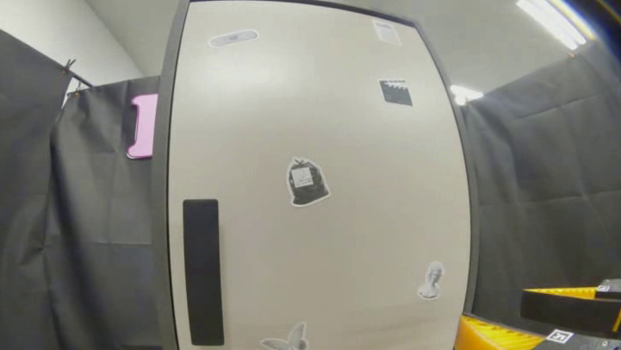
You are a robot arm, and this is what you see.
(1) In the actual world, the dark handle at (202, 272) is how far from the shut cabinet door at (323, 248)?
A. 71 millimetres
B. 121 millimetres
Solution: B. 121 millimetres
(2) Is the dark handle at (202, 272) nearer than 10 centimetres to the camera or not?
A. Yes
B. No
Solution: B. No
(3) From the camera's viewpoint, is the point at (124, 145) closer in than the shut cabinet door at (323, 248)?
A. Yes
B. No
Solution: B. No
